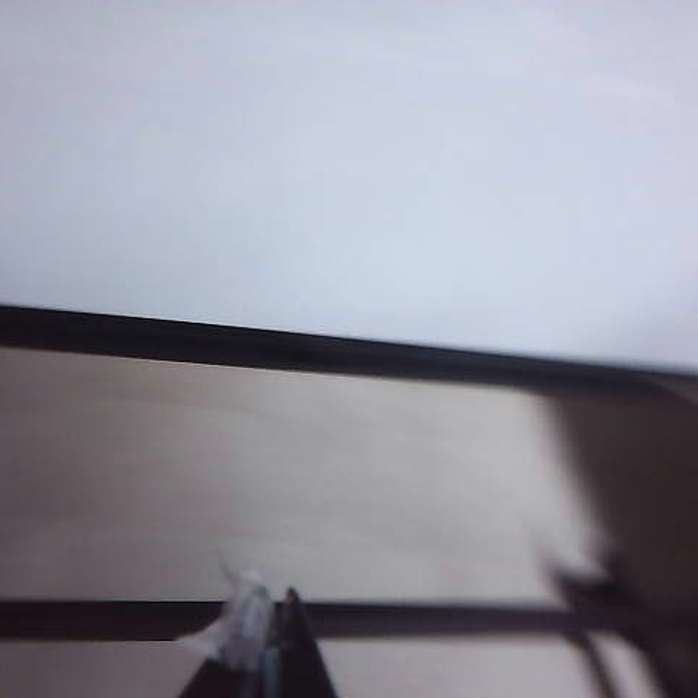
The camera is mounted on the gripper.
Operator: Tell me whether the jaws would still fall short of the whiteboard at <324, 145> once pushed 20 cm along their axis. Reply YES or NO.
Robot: YES
